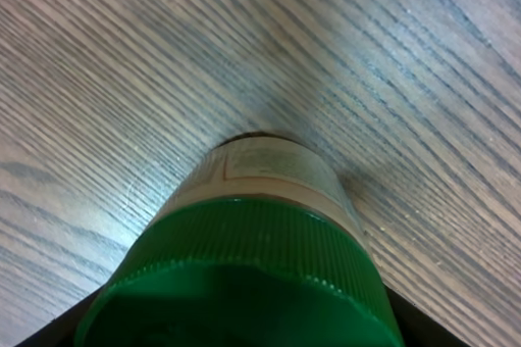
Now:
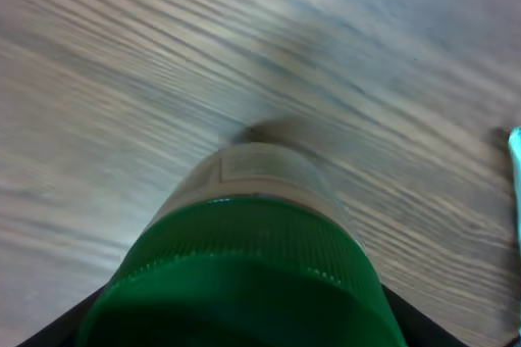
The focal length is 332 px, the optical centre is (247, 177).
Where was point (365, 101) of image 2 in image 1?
out of view
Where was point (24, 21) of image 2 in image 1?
[269, 80]
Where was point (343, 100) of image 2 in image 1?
out of view
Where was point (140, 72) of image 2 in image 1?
[398, 187]
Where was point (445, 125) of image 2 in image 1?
out of view
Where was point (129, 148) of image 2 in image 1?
hidden
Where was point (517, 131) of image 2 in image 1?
out of view
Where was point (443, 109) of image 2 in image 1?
out of view
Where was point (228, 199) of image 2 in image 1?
on the gripper
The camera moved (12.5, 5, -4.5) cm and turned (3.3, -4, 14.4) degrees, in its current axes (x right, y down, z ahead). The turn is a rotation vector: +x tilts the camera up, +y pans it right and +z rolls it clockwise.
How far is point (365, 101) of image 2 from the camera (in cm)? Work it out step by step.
Match in image 1: out of view, so can't triangulate
Depth ~ 16.1 cm
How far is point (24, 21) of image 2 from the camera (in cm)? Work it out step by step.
Match in image 1: (269, 80)
Lens distortion: small
Without the rotation = (269, 80) rotated by (-3.3, 4, -14.4) degrees = (269, 95)
Parallax in x = 269 - 24 = 245 px
Pixels from centre = 269 - 247 = 22 px
Depth = (focal length * move right - pixels from centre * move ahead) / parallax = (332 * 12.5 - 22 * (-4.5)) / 245 = (4150 - (-99)) / 245 = 4249 / 245 = 17.3 cm
